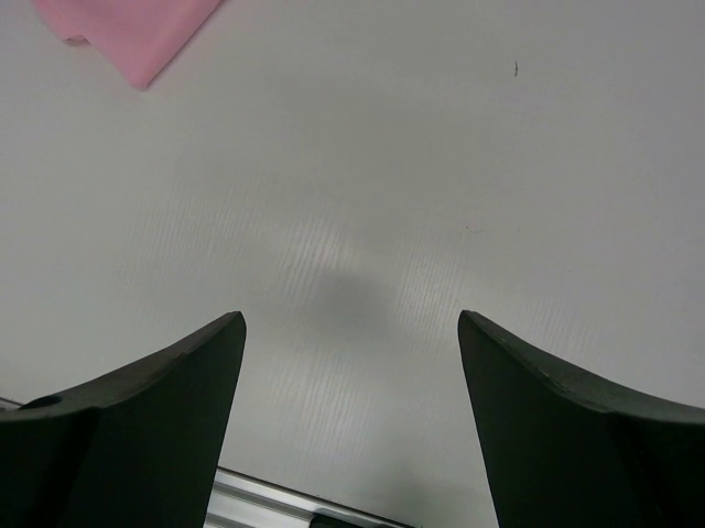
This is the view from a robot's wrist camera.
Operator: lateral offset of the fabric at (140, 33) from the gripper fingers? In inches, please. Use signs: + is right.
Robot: -7.4
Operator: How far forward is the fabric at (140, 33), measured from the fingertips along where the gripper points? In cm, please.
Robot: 32.1
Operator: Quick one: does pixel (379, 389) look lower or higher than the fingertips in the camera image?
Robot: lower
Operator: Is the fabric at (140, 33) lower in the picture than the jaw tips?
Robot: no
